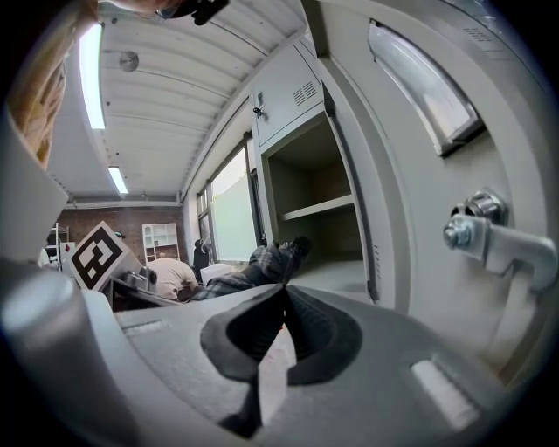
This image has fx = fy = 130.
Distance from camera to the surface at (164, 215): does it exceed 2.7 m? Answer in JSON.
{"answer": true}

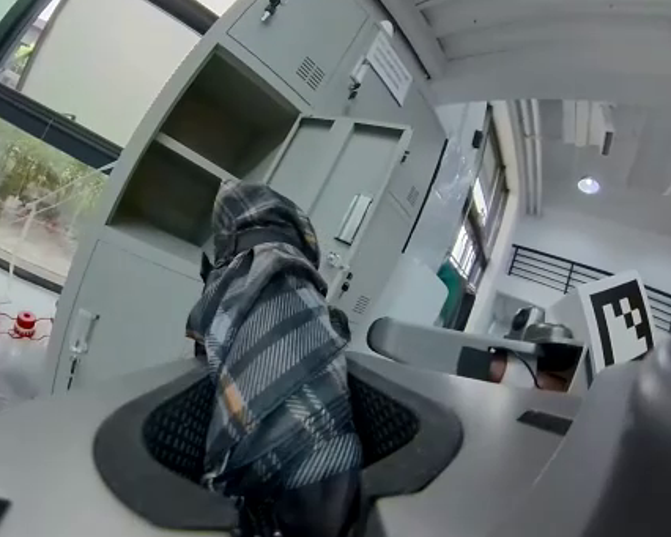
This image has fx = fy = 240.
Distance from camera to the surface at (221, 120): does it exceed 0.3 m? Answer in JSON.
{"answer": true}

